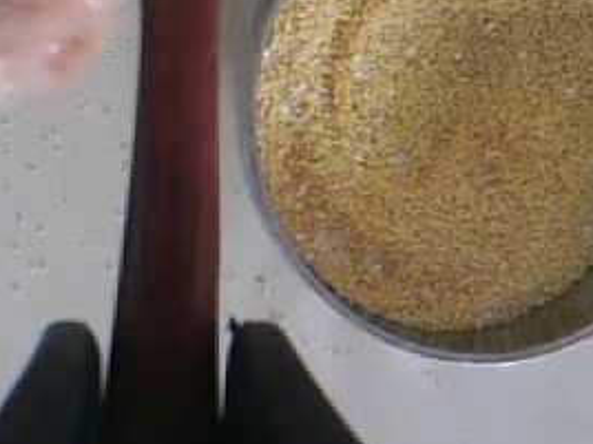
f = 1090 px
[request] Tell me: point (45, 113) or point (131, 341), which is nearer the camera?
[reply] point (131, 341)
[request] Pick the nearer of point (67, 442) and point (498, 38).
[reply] point (67, 442)
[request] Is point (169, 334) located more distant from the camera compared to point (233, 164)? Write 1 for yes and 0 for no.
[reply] 0
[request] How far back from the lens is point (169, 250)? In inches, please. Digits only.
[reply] 4.2
